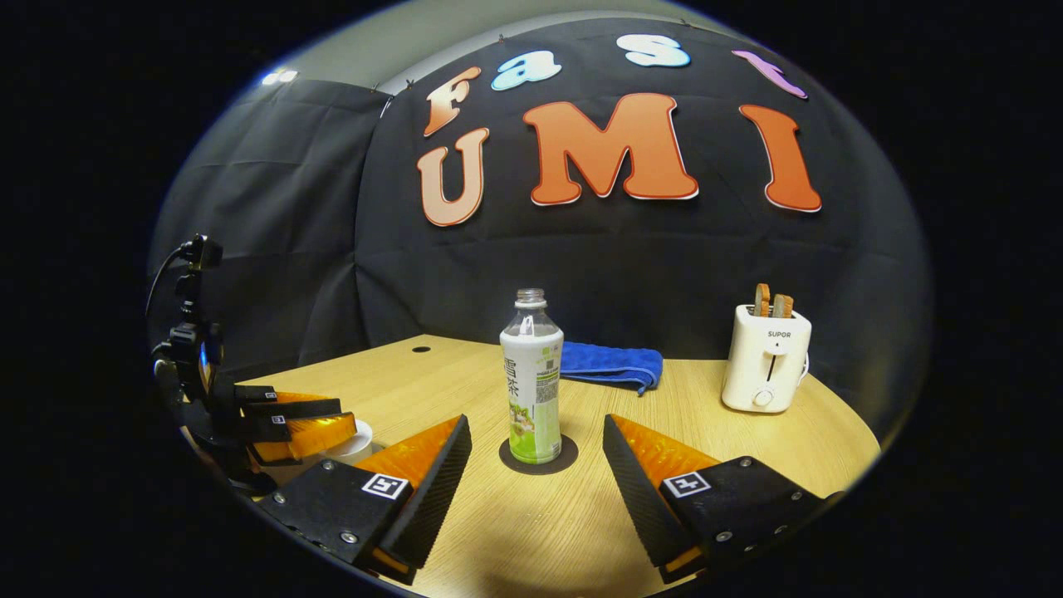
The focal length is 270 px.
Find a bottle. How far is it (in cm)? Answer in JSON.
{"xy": [531, 378], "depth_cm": 21.5}
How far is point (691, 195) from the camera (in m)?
0.397
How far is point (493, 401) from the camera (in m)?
0.395
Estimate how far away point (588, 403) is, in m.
0.375
